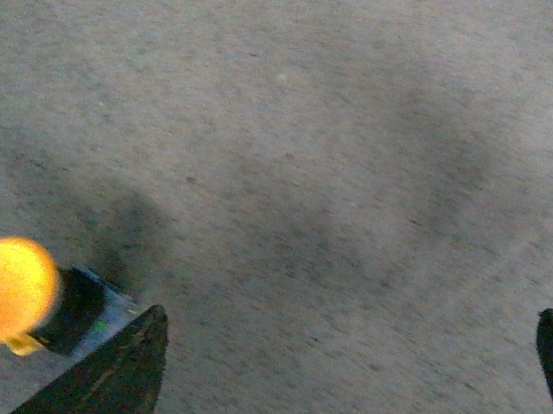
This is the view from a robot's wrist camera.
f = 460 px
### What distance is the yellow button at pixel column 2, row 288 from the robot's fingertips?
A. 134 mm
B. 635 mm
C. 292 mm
A.

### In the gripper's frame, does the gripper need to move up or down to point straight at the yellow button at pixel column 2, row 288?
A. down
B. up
A.

